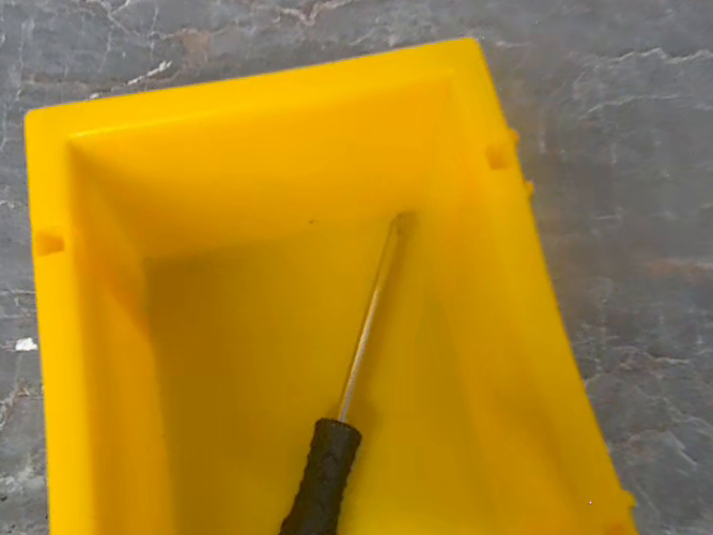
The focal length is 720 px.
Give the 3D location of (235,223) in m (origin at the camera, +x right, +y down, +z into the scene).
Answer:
(-0.040, -0.013, 0.234)

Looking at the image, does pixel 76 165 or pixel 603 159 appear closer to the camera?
pixel 76 165

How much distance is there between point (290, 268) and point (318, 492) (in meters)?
0.074

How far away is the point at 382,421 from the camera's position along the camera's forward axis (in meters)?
0.233

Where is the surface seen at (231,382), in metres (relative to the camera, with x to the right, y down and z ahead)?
(-0.042, 0.036, 0.236)

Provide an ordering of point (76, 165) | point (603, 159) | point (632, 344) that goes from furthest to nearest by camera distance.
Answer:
point (603, 159), point (632, 344), point (76, 165)

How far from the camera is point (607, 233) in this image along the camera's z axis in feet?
0.862

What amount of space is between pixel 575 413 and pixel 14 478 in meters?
0.174

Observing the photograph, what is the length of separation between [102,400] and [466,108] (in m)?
0.113

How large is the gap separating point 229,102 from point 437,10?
0.462 feet

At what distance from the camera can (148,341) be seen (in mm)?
235

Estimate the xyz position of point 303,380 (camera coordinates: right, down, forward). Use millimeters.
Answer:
(-18, 35, 237)

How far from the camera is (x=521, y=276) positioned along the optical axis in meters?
0.171

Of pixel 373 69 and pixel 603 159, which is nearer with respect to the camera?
pixel 373 69

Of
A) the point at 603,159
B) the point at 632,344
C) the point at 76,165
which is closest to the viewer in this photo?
the point at 76,165

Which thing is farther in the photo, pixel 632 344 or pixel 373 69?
pixel 632 344

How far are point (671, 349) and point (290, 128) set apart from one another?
0.151 m

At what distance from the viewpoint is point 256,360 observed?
23.9 cm

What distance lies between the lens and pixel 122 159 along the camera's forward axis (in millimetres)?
186

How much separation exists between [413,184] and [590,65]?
0.340 feet

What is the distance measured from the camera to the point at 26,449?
22.9 centimetres

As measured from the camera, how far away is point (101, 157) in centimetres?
18.4

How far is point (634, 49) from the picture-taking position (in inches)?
11.48
